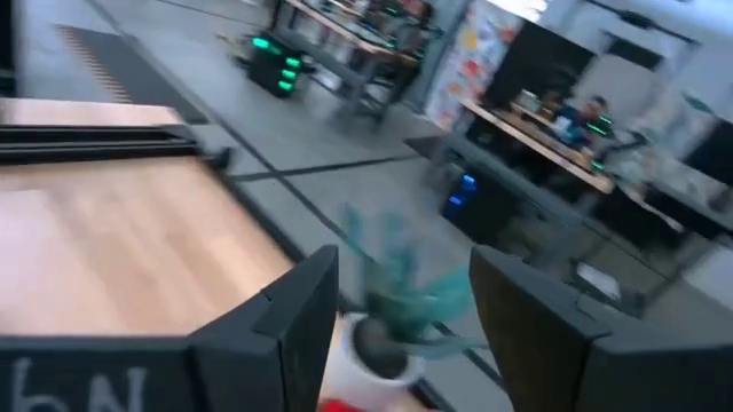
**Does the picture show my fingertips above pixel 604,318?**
yes

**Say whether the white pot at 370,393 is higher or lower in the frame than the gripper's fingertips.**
lower

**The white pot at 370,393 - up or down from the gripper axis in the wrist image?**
down

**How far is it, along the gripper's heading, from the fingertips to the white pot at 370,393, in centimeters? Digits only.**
21.6

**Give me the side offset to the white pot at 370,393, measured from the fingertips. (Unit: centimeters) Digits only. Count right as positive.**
-0.6

